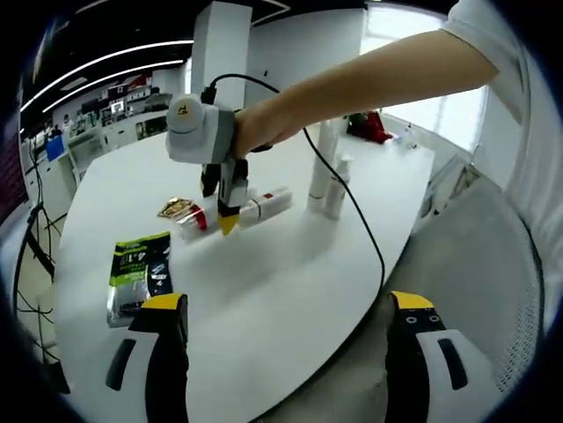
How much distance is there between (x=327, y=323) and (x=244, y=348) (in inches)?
3.99

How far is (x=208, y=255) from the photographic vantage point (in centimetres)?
25.7

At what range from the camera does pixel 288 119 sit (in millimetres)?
182

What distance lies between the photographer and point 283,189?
0.365 meters

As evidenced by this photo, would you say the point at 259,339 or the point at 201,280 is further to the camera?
the point at 201,280

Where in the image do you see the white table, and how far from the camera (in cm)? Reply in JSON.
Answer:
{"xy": [290, 264], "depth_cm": 25.9}

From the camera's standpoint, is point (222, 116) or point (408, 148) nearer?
point (222, 116)

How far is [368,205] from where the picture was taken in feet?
1.325

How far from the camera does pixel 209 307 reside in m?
0.192

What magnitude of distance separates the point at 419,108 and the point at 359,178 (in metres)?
2.096

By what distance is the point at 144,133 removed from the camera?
2404 millimetres

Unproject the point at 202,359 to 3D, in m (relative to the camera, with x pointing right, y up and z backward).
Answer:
(-0.089, -0.159, -0.139)

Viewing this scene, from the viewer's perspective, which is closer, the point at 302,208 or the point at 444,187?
the point at 302,208

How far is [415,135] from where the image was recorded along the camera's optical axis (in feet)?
3.830

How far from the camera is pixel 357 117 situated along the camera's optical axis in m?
0.929

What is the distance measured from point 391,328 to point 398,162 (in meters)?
0.860

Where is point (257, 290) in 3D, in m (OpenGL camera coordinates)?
(-0.036, -0.101, -0.222)

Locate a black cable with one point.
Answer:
(363,220)

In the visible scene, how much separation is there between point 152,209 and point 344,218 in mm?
400
